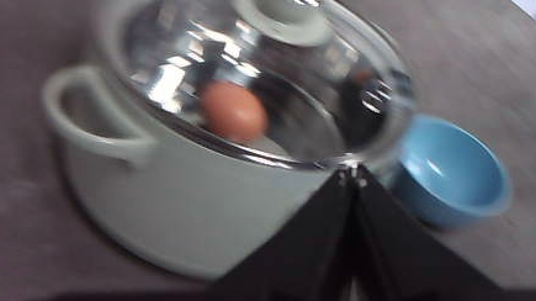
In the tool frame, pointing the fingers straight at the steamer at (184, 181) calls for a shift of 9.7 centimeters to the left and 10.3 centimeters down.
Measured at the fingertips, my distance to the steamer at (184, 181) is 21.8 centimeters.
